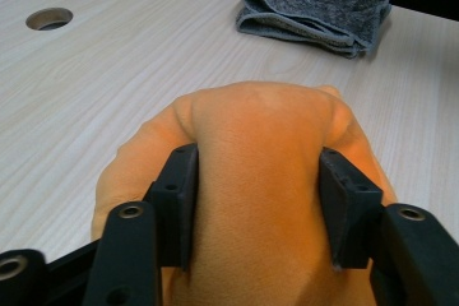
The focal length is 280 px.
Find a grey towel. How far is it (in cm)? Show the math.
Pixel: (315, 22)
Edge pixels: (237, 29), (379, 29)
Size in pixels = 379 - 237 = 142 px
Physical size: about 15.1 cm
Distance from the camera = focal length * physical size / size in pixels = 280 * 15.1 / 142 = 29.8 cm
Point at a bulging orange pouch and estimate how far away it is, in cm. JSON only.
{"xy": [259, 139], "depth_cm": 9.2}
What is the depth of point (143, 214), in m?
0.067
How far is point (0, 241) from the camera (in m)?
0.168
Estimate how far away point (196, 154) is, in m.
0.097
